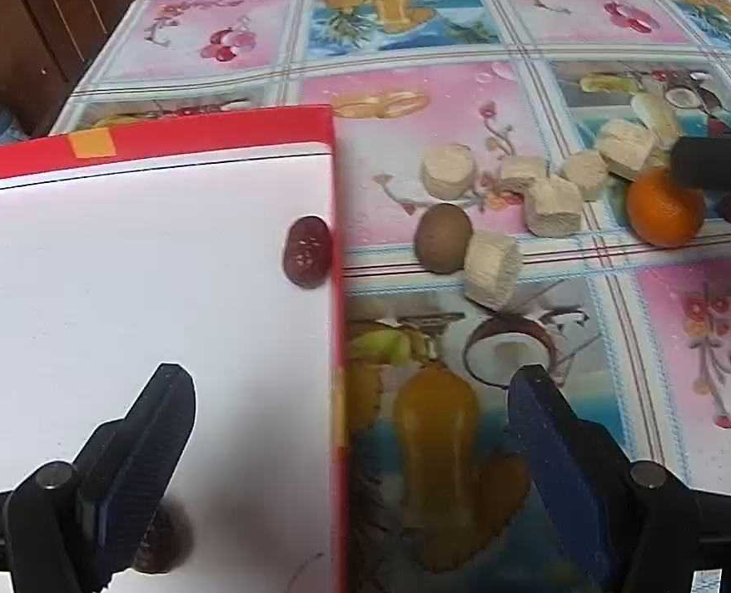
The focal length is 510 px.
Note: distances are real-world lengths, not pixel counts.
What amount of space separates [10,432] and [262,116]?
0.584 ft

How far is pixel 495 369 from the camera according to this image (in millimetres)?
179

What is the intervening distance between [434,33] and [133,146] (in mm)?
199

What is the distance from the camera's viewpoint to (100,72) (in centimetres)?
30.5

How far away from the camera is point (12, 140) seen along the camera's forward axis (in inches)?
47.38

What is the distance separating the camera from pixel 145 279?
0.20 metres

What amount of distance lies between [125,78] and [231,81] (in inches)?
3.26

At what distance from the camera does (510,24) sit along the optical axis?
297 millimetres

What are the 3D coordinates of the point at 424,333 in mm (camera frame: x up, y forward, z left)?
(-14, 190, -22)

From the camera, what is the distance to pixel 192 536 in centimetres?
14.9

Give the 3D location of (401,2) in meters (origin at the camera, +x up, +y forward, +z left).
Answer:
(0.212, 0.328, -0.028)

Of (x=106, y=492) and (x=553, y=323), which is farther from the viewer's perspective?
(x=553, y=323)

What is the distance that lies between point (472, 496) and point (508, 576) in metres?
0.03

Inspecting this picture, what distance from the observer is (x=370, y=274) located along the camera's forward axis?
207mm

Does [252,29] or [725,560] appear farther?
[252,29]

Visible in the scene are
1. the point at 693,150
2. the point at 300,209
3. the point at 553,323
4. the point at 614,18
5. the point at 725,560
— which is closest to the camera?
the point at 725,560

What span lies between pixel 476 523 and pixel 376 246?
0.12 meters

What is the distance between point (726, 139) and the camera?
5.42 inches

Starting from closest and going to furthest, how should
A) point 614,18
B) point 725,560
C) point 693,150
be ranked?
point 725,560, point 693,150, point 614,18

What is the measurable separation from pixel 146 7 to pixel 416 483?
41.6 centimetres

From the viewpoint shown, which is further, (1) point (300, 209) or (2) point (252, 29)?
(2) point (252, 29)

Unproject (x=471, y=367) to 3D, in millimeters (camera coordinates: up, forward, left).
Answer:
(-26, 180, -38)

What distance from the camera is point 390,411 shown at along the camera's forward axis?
17.5cm
